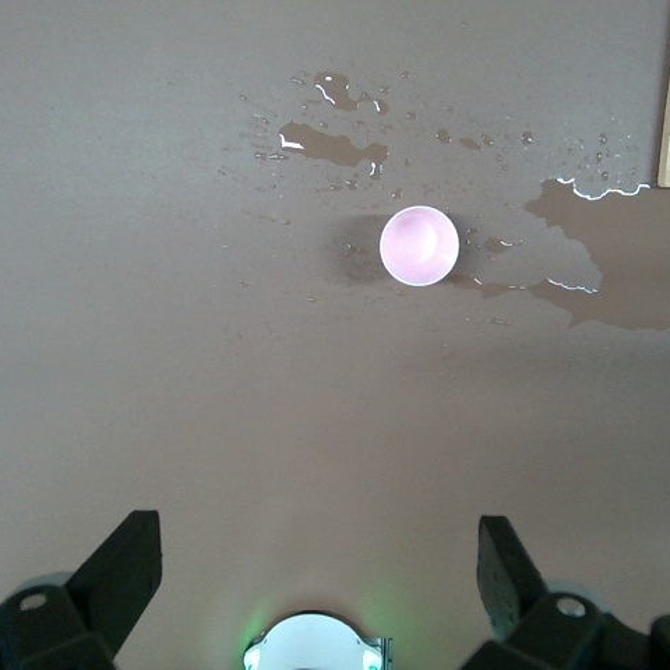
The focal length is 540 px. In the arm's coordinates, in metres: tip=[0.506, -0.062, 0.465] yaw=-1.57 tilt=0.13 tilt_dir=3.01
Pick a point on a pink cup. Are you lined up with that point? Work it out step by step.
Pink cup: pixel (420, 237)
Spot straight below the gripper: (352, 308)
Error right in the picture ≈ 0.073 m
Error up in the picture ≈ 0.079 m
Picture right, in the arm's axes = (cos(yaw), sin(yaw)) = (cos(-1.57), sin(-1.57)) = (0.001, -1.000)
Picture up, in the arm's axes = (-sin(yaw), cos(yaw)) = (1.000, 0.001)
Move = error right · picture right + error up · picture up = 0.073 · (0.001, -1.000) + 0.079 · (1.000, 0.001) = (0.079, -0.073) m
Goal = tip + move = (0.506, -0.062) + (0.079, -0.073) = (0.585, -0.135) m
Length of the move = √(0.079² + (-0.073)²) = 0.108 m
Lined up (within 0.02 m)? 0.108 ≥ 0.02, so no
